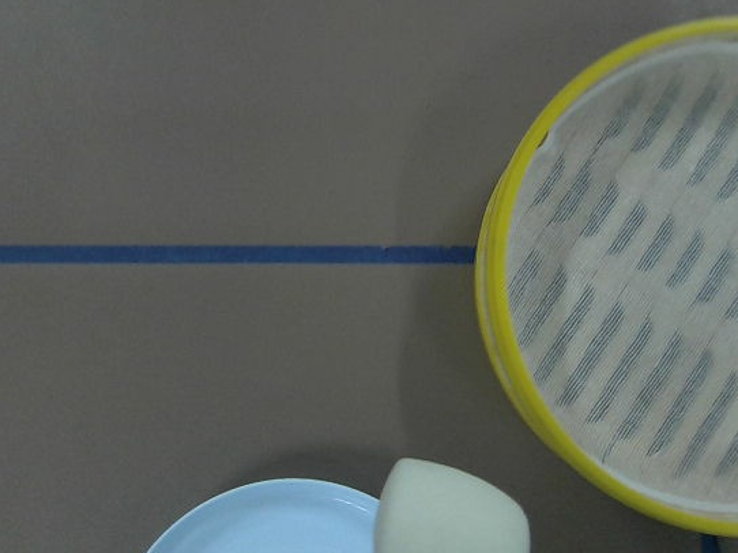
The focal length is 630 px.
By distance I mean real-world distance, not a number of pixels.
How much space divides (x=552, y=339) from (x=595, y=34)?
171mm

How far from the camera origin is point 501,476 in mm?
325

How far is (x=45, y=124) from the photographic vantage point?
363 mm

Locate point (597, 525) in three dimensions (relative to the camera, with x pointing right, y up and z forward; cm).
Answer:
(11.6, -12.6, 31.8)

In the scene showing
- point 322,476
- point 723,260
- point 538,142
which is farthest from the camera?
point 322,476

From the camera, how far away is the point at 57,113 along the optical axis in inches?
14.28

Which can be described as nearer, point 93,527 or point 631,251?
point 631,251

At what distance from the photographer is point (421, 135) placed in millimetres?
344

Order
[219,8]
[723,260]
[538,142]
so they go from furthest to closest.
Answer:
[219,8], [723,260], [538,142]

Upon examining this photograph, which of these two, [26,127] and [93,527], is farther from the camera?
[26,127]

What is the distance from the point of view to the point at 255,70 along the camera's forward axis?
0.355 meters

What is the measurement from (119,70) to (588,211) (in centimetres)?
26.9

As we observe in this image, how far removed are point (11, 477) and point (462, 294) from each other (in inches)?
10.30

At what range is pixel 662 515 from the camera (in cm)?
26.4

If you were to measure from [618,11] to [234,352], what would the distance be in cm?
27.9

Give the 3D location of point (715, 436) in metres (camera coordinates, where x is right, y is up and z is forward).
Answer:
(0.163, -0.075, 0.293)

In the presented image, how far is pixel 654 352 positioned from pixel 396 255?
137mm

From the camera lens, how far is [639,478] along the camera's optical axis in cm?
28.9

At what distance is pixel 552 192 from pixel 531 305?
0.057 m

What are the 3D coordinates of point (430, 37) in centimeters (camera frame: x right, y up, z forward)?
(3.4, 13.2, 34.8)

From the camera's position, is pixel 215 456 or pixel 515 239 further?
pixel 215 456

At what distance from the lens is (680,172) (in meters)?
0.305

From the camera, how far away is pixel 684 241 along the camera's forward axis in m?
0.303
